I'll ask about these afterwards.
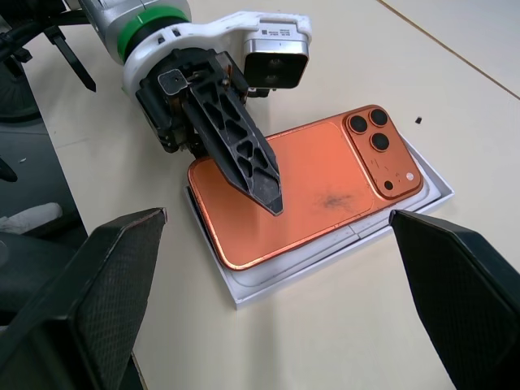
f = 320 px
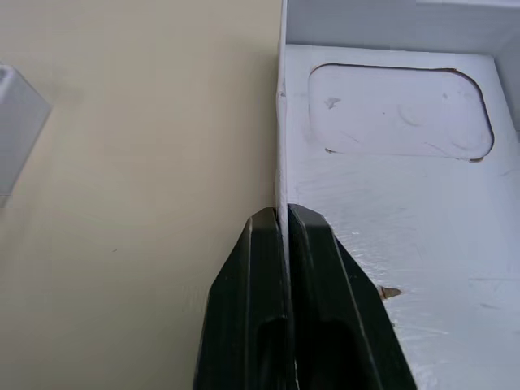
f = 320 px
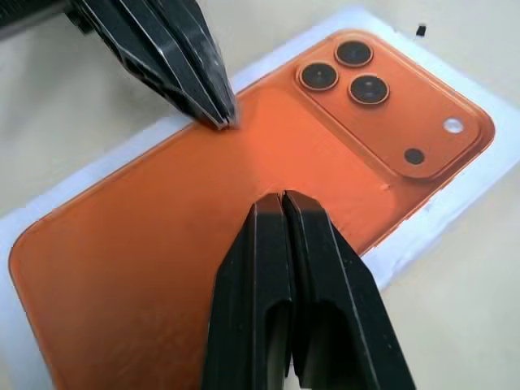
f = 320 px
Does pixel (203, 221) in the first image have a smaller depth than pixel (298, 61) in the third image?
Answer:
No.
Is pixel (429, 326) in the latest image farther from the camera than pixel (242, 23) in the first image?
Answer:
No.
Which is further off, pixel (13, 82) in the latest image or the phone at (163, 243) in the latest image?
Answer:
pixel (13, 82) in the latest image
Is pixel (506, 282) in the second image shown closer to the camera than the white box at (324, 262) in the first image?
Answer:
Yes.
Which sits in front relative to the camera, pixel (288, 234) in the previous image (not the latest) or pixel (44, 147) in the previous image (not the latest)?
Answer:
pixel (288, 234) in the previous image (not the latest)
